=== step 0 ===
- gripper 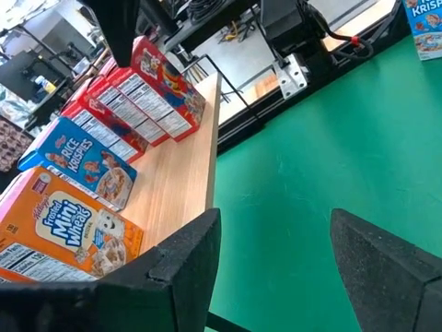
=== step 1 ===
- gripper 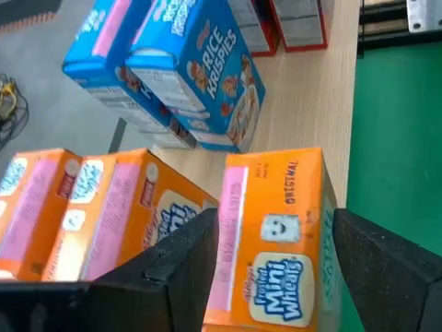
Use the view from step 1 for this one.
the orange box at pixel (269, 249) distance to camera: 10.4 cm.
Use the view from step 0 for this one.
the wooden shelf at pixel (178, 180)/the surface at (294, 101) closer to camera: The wooden shelf at pixel (178, 180).
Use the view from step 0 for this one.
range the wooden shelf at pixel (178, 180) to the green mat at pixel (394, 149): 27.3 cm.
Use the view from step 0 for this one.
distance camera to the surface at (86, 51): 460.2 cm.
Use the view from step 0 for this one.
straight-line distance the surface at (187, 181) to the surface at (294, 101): 31.6 cm.
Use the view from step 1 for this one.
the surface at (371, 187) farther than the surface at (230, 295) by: 24.7 cm.
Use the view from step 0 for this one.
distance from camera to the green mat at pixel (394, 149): 35.9 cm.
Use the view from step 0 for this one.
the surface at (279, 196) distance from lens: 44.6 cm.
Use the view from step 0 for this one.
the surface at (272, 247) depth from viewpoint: 39.5 cm.
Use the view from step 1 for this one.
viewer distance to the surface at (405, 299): 6.1 cm.
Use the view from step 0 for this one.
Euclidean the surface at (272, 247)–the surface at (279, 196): 8.4 cm.
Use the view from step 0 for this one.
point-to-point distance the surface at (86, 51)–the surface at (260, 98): 472.9 cm.
